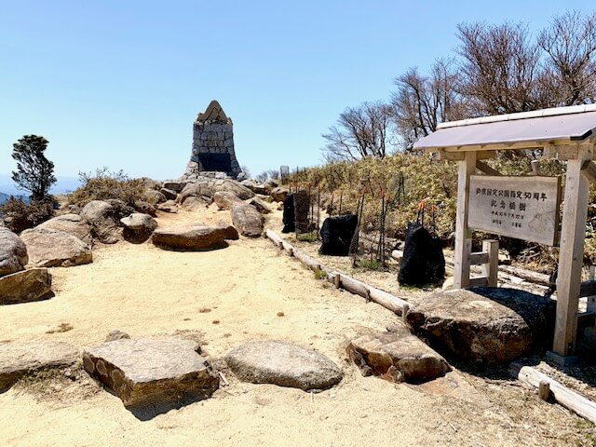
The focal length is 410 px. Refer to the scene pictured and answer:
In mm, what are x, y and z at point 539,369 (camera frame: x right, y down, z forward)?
(2099, 1266, 3572)

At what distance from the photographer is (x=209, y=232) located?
374 inches

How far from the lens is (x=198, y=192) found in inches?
575

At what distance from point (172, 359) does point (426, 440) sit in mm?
2126

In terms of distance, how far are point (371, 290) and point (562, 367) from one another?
2568mm

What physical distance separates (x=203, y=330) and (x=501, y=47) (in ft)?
44.5

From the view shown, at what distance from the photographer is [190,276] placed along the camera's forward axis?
732 cm

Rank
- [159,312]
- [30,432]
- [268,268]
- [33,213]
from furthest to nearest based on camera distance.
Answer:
[33,213] > [268,268] > [159,312] > [30,432]

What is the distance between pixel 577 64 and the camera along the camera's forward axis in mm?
11609

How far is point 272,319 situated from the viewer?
203 inches

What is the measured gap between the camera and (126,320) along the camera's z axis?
5.11m

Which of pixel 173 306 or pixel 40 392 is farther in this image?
pixel 173 306

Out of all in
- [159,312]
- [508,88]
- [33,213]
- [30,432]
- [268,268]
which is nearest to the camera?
[30,432]

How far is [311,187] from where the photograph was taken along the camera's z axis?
55.0 ft

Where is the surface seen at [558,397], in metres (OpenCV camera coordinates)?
(1.99, 1.33, 3.15)

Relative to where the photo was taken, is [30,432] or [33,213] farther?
[33,213]

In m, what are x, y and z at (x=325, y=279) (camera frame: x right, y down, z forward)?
(0.46, 0.94, 6.88)

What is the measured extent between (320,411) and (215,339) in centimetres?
172

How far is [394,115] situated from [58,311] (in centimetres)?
2532

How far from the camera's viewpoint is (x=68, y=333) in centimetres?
466

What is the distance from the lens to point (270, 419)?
10.1ft

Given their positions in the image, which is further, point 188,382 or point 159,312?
point 159,312

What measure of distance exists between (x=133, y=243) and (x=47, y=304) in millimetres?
4072
